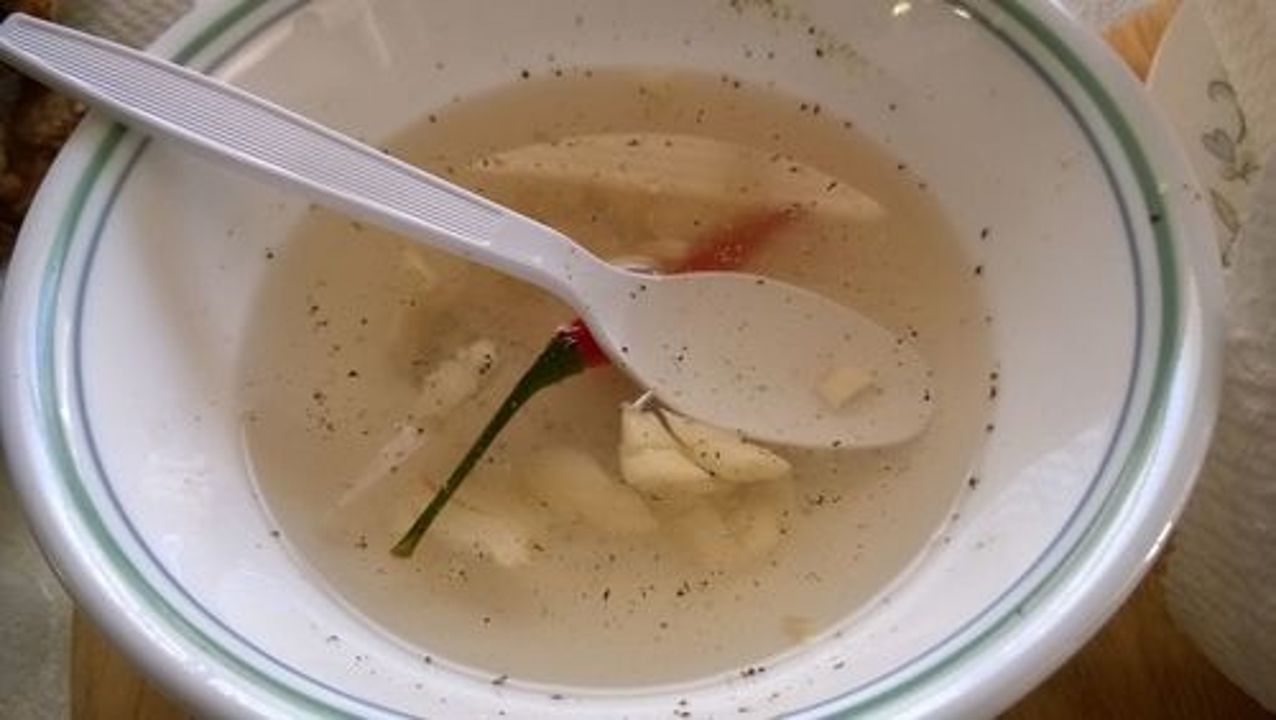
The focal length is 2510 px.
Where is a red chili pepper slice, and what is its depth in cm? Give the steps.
Pixel: (590, 356)
Edge pixels: (391, 550), (794, 208)
Size in pixels = sqrt((794 - 391)^2 + (550 - 208)^2) = 529 px
Actual size: about 7.5 cm
Distance from the camera = focal length * actual size / size in pixels = 2510 * 7.5 / 529 = 35.6 cm
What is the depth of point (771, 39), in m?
0.38
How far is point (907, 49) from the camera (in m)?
0.36
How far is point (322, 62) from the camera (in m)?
0.36
